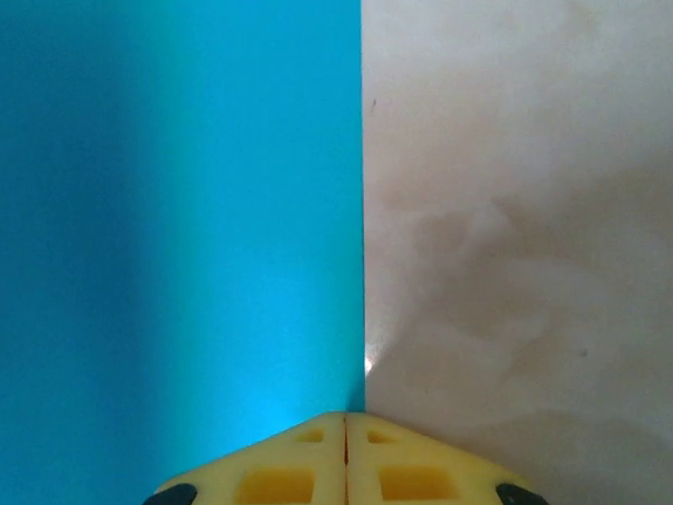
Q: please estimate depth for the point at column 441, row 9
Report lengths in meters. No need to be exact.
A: 0.07 m
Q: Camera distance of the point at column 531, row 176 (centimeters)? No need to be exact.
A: 6 cm
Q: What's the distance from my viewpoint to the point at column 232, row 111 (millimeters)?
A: 88 mm
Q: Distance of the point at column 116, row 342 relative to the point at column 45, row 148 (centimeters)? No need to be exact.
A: 5 cm
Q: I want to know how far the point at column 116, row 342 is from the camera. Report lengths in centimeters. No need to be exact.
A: 11 cm
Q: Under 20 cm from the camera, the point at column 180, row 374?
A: yes
